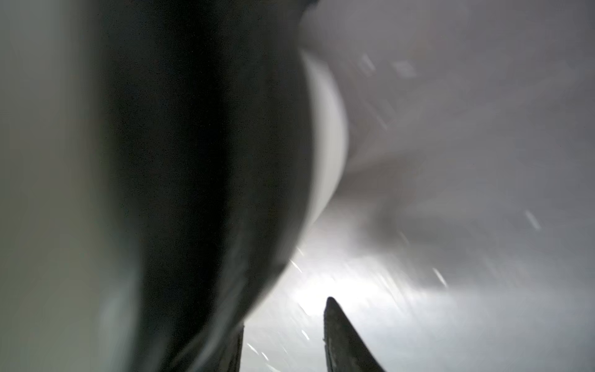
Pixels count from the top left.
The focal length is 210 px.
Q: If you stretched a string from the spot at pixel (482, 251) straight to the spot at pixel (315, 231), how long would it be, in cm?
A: 8.1 cm
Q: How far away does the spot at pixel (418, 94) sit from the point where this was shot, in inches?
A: 3.8 in
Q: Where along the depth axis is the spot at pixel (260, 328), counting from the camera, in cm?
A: 17.7 cm
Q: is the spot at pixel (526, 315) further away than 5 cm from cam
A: yes
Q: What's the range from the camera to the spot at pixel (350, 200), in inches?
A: 4.7 in
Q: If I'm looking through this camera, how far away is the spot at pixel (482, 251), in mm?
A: 94 mm
